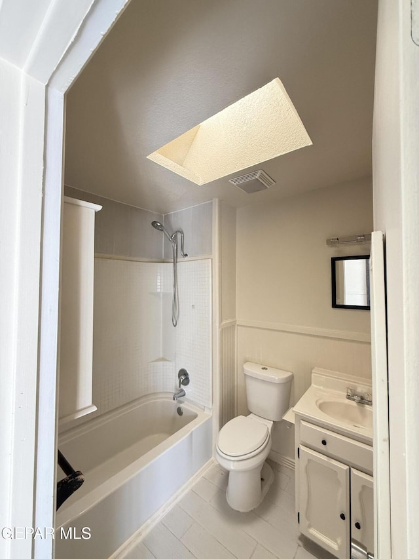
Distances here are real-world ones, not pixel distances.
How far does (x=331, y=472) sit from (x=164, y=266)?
2045 mm

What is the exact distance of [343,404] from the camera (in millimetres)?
1432

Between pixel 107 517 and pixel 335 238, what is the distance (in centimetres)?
225

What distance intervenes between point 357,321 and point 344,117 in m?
1.25

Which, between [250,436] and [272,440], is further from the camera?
[272,440]

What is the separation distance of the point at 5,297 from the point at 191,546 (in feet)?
5.75

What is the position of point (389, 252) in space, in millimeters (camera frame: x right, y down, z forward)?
(296, -44, 365)

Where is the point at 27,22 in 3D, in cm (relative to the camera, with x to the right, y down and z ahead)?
(-36, -51, 44)

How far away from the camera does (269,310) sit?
1979 millimetres

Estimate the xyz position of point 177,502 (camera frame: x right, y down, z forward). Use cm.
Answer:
(-23, 157, 156)

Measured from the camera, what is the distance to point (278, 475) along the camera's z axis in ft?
5.88

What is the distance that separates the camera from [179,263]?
2291mm

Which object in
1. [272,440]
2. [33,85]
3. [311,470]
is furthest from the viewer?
[272,440]

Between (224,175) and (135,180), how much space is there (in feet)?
2.17

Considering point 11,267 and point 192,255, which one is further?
point 192,255

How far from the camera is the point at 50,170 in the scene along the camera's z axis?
0.54 meters

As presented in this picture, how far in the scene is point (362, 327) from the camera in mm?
1544

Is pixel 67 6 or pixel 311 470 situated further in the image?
pixel 311 470

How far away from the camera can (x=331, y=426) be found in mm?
1203

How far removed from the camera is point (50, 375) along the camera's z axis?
53cm

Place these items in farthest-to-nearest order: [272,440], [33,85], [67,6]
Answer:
1. [272,440]
2. [33,85]
3. [67,6]

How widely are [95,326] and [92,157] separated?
1.30 m

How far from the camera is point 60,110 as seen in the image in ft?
1.82
